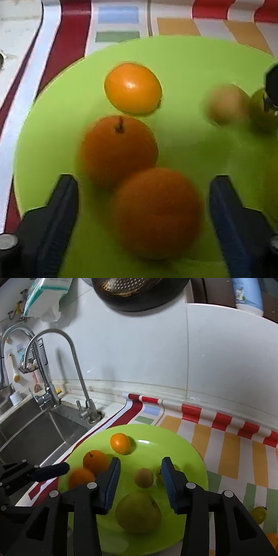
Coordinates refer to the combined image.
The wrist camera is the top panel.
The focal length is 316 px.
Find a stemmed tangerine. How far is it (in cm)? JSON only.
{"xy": [118, 149], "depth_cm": 14.9}
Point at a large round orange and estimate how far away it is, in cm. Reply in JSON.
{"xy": [157, 213], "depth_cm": 11.9}
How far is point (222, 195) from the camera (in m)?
0.10
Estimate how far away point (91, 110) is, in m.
0.20
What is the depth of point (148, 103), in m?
0.20
